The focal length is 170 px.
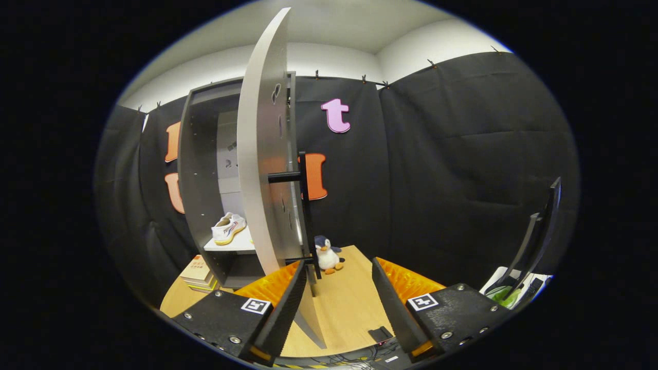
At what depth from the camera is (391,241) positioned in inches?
51.87

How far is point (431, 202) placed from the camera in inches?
36.12

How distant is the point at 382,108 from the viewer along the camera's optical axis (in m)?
1.177

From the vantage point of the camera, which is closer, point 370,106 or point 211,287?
point 211,287

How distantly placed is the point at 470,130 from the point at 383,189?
80.2cm

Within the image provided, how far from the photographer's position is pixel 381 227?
1.287m

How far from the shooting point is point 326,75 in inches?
41.36

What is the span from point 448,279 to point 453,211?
20.49 inches

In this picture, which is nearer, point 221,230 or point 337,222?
point 221,230

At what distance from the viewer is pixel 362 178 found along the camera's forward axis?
3.902ft

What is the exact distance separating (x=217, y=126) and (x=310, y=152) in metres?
0.626

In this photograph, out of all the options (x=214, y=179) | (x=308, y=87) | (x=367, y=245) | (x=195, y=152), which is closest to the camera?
(x=195, y=152)

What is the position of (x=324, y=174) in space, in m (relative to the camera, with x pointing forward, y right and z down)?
(1.130, -0.063, -0.134)

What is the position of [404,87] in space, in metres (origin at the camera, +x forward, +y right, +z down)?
(0.897, 0.504, -0.856)

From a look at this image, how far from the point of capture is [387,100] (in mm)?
1093

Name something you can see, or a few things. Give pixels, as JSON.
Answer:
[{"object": "pale ceiling", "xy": [329, 31]}, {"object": "cabinet door", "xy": [261, 153]}]

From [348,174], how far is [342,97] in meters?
0.675

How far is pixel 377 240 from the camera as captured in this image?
4.263 ft
